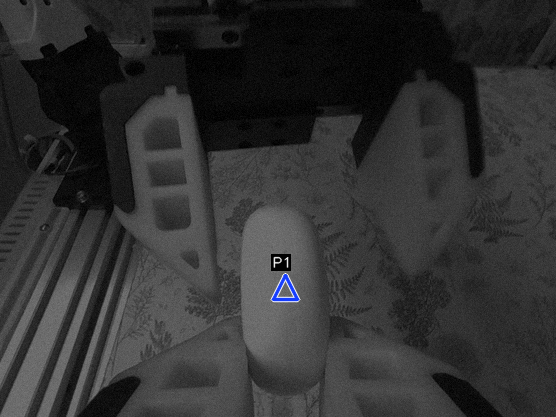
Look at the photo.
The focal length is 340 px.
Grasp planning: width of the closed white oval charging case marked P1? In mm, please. 20 millimeters
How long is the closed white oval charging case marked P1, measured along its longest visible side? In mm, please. 46 millimeters
